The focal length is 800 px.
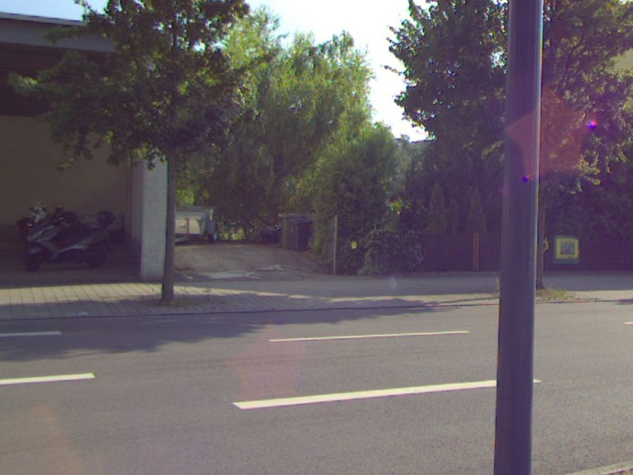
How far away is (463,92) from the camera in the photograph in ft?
53.4

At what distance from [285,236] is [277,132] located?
4.30 meters

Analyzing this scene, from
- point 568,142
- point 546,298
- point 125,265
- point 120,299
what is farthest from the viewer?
point 125,265

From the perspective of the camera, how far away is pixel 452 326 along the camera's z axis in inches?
453

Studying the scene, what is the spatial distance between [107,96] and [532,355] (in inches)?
351

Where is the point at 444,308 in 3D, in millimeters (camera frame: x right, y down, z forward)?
(2209, 1171, 13658)

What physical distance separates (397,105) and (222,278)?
5133 mm

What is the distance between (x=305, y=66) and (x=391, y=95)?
14499 mm

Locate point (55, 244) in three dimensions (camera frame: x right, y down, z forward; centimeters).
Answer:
(-592, 16, 1990)

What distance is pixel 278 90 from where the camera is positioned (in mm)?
27888

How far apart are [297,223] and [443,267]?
560 cm

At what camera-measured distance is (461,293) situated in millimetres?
16010

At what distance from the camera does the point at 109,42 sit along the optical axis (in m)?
14.7

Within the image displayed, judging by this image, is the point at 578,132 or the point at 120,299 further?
the point at 578,132

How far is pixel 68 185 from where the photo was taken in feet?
118

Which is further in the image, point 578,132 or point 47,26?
point 578,132

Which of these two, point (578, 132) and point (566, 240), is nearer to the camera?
point (578, 132)

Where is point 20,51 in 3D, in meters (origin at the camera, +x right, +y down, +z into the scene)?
(-7.07, -4.36, 21.09)

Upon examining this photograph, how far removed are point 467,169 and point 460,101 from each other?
31.7 ft

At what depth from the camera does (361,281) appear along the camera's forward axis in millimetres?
18034

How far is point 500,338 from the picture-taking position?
10097 mm

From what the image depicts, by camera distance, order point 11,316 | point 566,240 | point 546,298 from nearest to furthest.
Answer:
point 11,316 → point 546,298 → point 566,240

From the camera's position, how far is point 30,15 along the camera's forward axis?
17629 millimetres
